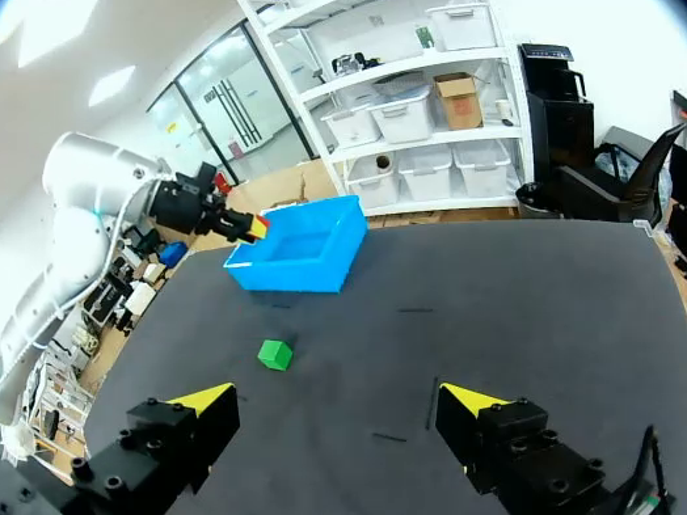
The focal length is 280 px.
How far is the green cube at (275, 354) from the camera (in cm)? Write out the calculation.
Physical size ≈ 4.4 cm
Edge pixels: (261, 347), (291, 362)
Apparent size = √((291 - 261)² + (362 - 347)²) = 34 px
Distance from the camera = focal length · physical size / apparent size = 280 · 4.4 / 34 = 36.2 cm
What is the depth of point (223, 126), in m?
3.22
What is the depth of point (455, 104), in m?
1.00
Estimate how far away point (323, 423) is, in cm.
28.4
